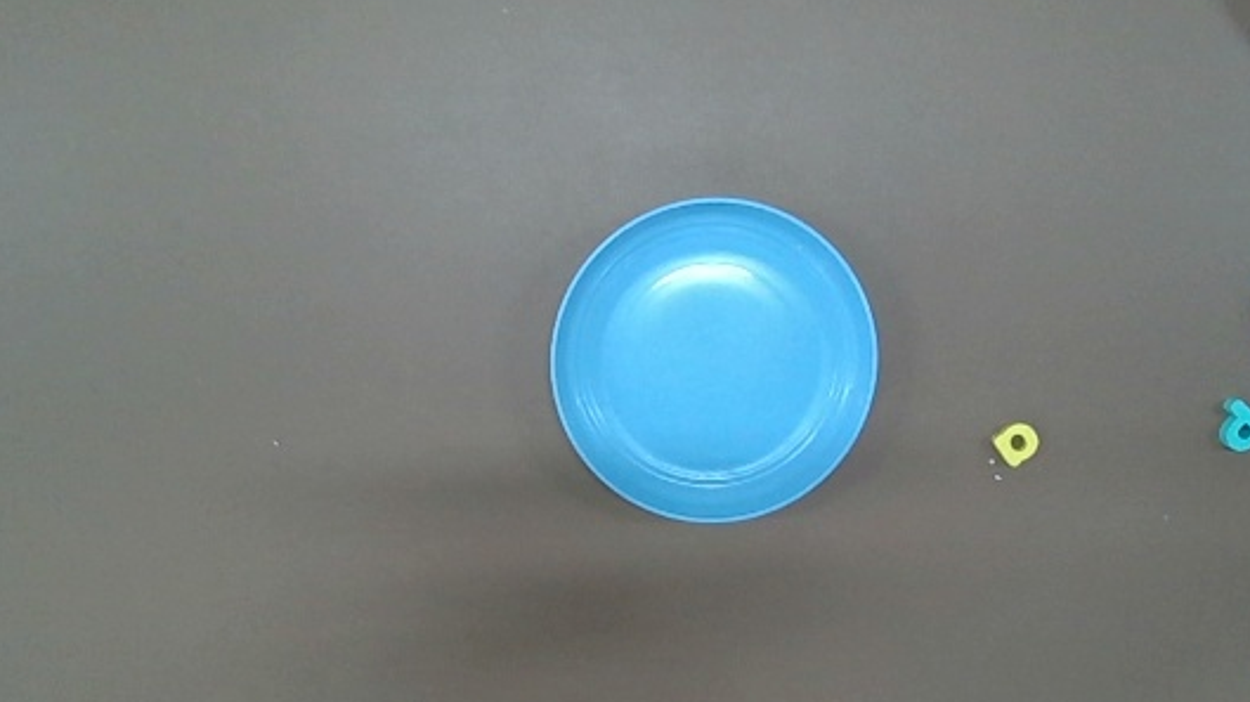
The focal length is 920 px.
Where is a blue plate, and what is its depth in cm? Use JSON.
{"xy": [714, 355], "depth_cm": 57.0}
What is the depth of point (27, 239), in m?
0.56
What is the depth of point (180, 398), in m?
0.58
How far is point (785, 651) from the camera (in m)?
0.61
